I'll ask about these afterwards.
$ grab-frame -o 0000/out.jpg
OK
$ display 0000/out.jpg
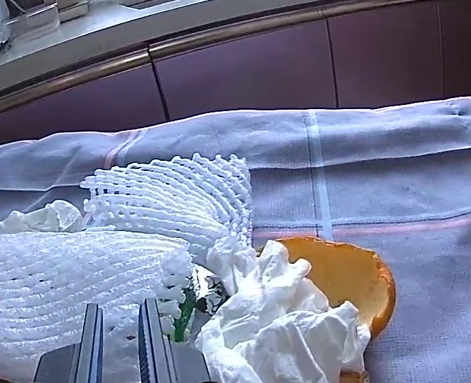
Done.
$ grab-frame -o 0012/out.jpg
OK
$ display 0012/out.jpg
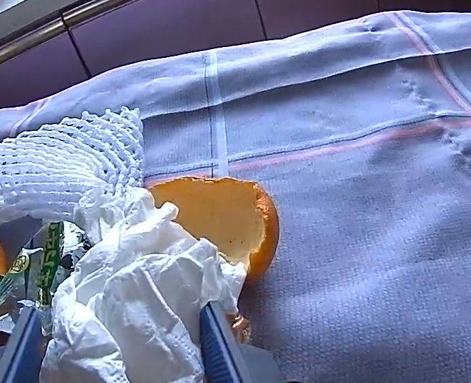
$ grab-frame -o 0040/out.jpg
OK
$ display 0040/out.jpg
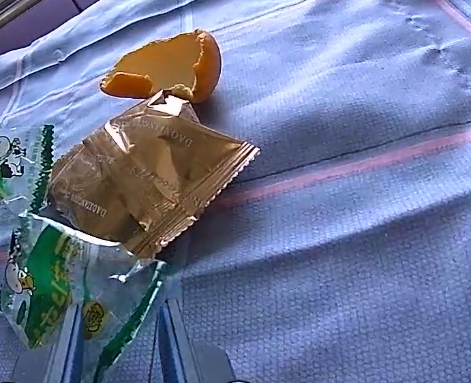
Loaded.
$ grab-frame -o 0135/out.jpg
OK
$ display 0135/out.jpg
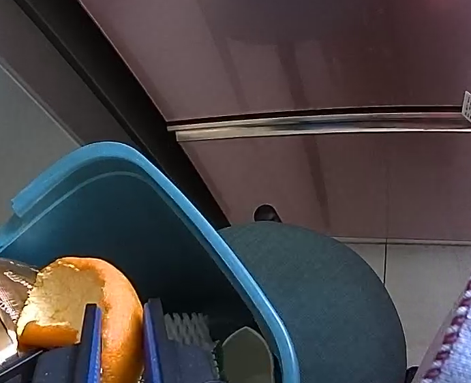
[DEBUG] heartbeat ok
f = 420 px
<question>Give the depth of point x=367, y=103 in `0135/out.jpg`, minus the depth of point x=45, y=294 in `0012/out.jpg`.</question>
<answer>331 mm.</answer>
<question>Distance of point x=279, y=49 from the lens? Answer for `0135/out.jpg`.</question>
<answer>Around 441 mm.</answer>
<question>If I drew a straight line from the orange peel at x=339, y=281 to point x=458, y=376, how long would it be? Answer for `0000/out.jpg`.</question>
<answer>Around 74 mm.</answer>
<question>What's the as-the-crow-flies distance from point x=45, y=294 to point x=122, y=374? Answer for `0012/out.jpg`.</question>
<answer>Around 77 mm.</answer>
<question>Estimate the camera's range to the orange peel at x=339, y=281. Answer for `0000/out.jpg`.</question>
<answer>Around 187 mm.</answer>
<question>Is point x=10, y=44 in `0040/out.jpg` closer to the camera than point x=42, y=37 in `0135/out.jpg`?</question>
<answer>No.</answer>
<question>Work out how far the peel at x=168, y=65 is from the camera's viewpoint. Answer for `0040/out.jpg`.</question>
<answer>Around 216 mm.</answer>
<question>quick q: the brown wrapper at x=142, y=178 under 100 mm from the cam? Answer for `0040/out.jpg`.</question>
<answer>No.</answer>
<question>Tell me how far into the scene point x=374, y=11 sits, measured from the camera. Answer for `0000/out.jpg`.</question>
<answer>Around 753 mm.</answer>
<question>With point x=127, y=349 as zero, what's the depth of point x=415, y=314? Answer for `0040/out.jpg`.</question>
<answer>Around -20 mm.</answer>
